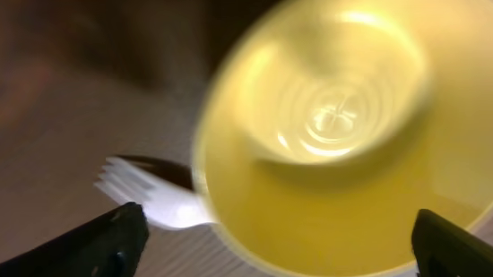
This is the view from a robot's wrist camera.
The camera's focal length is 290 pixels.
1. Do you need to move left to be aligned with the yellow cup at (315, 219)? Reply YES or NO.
NO
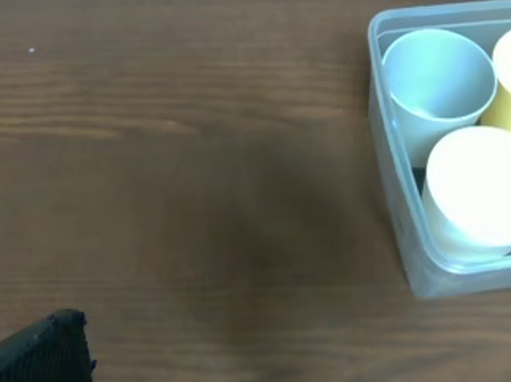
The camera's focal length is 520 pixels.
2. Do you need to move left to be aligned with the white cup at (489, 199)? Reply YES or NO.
NO
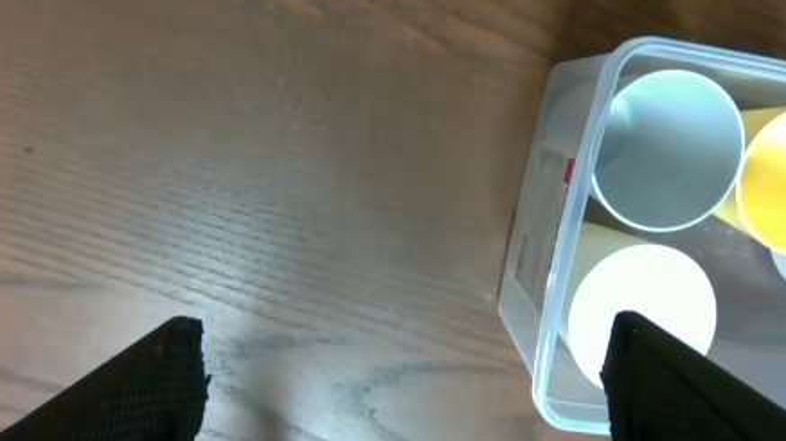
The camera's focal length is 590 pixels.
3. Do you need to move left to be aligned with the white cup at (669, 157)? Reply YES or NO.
NO
